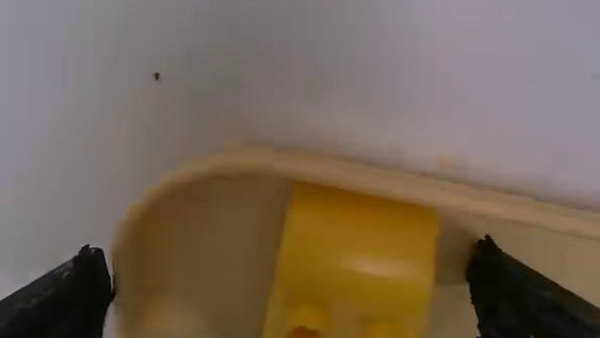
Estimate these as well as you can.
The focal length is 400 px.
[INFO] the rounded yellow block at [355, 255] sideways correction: Right 14 mm
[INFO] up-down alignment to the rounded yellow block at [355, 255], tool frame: Up 15 mm
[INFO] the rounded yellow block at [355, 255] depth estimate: 78 mm
